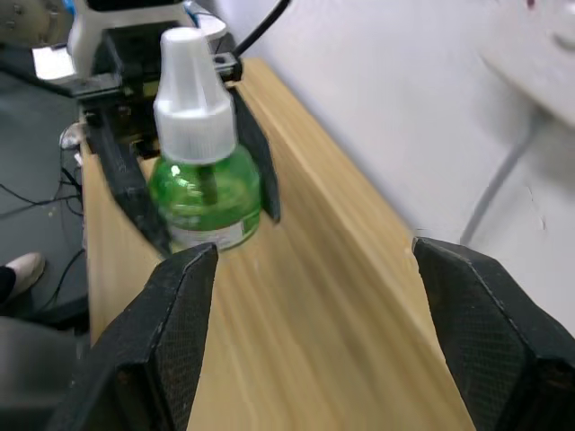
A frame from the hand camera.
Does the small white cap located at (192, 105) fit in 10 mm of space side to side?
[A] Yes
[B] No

B

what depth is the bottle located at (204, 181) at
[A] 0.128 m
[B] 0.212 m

A

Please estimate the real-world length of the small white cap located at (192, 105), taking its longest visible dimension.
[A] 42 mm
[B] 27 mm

A

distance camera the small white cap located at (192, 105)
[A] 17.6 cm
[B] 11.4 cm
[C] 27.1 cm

B

